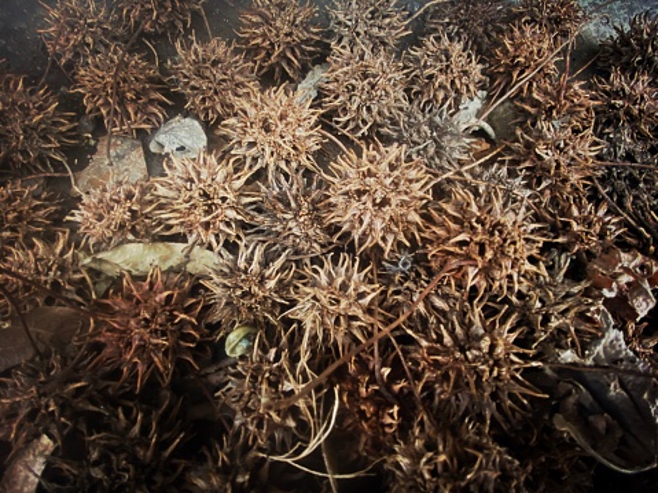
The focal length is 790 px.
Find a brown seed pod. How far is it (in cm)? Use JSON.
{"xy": [149, 327], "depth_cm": 22.2}
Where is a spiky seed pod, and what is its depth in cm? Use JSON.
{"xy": [475, 361], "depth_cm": 21.3}
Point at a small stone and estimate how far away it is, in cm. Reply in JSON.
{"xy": [118, 165], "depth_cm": 27.1}
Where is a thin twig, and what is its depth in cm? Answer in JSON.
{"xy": [361, 345], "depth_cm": 21.3}
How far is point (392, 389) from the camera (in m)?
0.220
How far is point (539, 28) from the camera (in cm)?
27.1
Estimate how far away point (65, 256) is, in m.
0.243
